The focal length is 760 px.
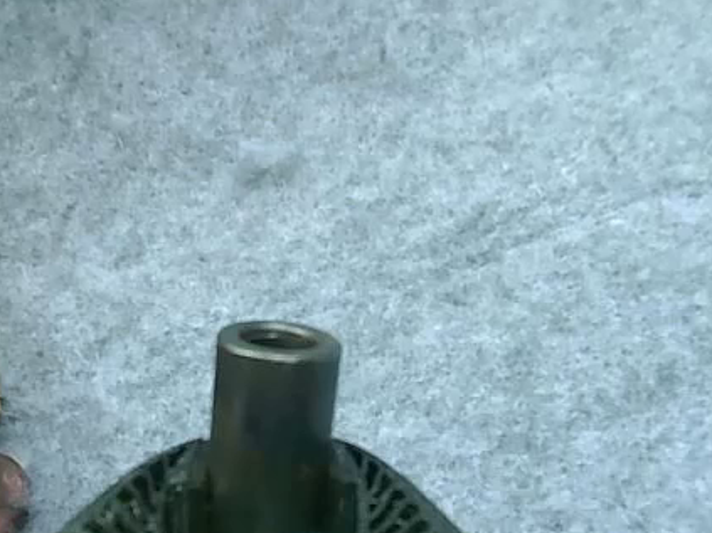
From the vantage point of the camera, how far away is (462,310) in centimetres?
17.1

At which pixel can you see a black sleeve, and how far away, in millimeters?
(276,434), 101 millimeters

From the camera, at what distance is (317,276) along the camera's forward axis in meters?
0.179

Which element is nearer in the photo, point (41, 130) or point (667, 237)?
point (667, 237)

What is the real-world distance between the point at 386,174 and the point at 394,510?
0.098m

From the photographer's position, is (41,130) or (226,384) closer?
(226,384)

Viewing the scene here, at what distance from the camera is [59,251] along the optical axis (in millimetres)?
192

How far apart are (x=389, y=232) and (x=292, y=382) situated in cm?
8.6

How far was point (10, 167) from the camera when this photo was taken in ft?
0.664

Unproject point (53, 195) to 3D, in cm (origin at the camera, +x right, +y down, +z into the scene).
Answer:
(-8.0, -1.9, 19.7)

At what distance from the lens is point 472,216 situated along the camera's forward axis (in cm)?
17.9

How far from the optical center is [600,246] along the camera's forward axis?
0.564ft

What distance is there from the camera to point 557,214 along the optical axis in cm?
17.6

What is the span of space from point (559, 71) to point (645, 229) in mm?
44

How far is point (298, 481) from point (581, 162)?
0.109 metres

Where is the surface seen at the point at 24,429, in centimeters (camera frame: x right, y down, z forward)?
(-8.0, 3.9, 17.7)

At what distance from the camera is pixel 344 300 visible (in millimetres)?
176

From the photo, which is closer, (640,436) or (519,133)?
(640,436)
